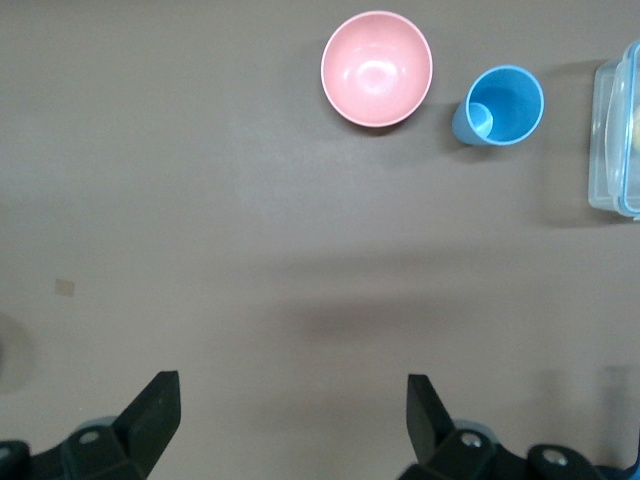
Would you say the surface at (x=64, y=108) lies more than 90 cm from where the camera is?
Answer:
No.
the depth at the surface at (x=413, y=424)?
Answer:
Maybe 13.7 cm.
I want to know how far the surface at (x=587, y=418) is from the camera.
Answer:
Somewhere near 56.1 cm.
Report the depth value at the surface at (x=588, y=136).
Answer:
51.6 cm.
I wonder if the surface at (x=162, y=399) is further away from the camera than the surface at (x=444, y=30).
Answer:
No.
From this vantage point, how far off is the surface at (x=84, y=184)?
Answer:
Roughly 55.9 cm from the viewpoint.
